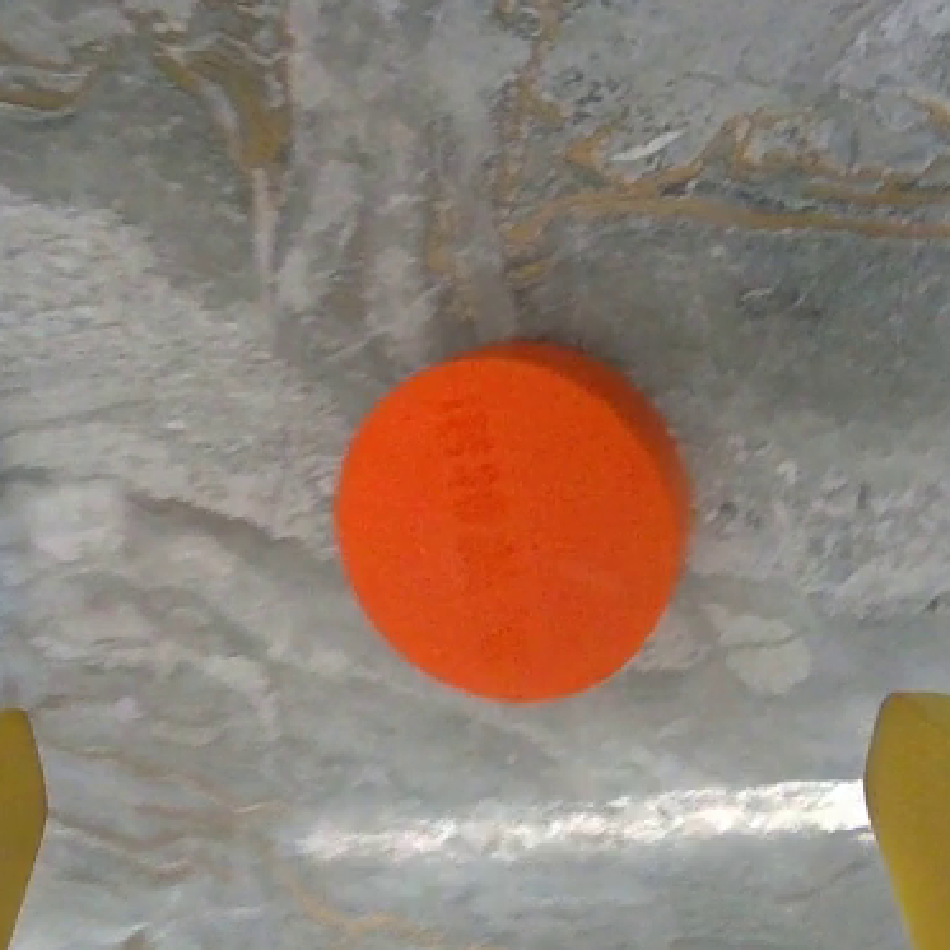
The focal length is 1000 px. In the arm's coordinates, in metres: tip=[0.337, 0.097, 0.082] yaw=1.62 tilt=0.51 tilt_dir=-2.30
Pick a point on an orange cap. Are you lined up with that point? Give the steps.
Orange cap: pixel (510, 513)
Where the gripper would land: (578, 597)
Gap right in the image ≈ -0.009 m
Gap up in the image ≈ 0.011 m
Image right, in the arm's axes = (cos(yaw), sin(yaw)) = (cos(1.62), sin(1.62)) = (-0.049, 0.999)
Image up, in the arm's axes = (-sin(yaw), cos(yaw)) = (-0.999, -0.049)
Move = gap right · image right + gap up · image up = -0.009 · (-0.049, 0.999) + 0.011 · (-0.999, -0.049) = (-0.011, -0.010) m
Target = tip + move = (0.337, 0.097) + (-0.011, -0.010) = (0.326, 0.087) m
Length of the move = √((-0.011)² + (-0.010)²) = 0.015 m
Lined up (within 0.02 m)? 0.015 < 0.02, so yes
